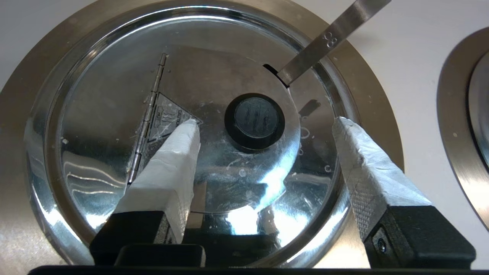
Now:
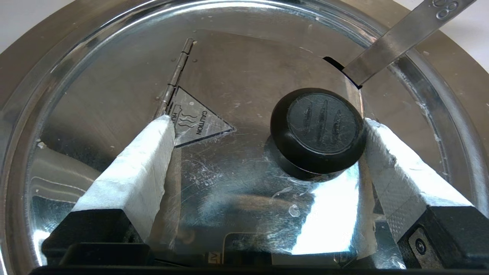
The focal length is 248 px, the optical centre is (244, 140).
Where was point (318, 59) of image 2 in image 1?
[259, 66]
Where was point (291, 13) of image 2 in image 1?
[240, 28]
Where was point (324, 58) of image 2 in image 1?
[263, 65]
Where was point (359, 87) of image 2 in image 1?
[287, 86]
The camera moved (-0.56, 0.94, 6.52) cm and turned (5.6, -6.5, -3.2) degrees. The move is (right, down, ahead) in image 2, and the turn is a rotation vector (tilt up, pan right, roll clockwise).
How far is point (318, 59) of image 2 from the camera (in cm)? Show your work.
Match in image 1: (259, 66)
Lens distortion: small
Corrected for the turn = (259, 66) rotated by (-5.6, 6.5, 3.2) degrees = (290, 93)
Disparity in y = 93 - 59 = 34 px
Pixels from centre = 93 - 140 = -47 px
Depth = (focal length · move down - pixels from centre · move ahead) / disparity = (248 · 0.94 - (-47) · 6.52) / 34 = (233.12 - (-306.44)) / 34 = 539.56 / 34 = 15.9 cm
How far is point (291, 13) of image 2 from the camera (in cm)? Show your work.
Match in image 1: (240, 28)
Lens distortion: small
Corrected for the turn = (240, 28) rotated by (-5.6, 6.5, 3.2) degrees = (273, 56)
Disparity in y = 56 - 13 = 43 px
Pixels from centre = 56 - 140 = -84 px
Depth = (focal length · move down - pixels from centre · move ahead) / disparity = (248 · 0.94 - (-84) · 6.52) / 43 = (233.12 - (-547.68)) / 43 = 780.8 / 43 = 18.2 cm
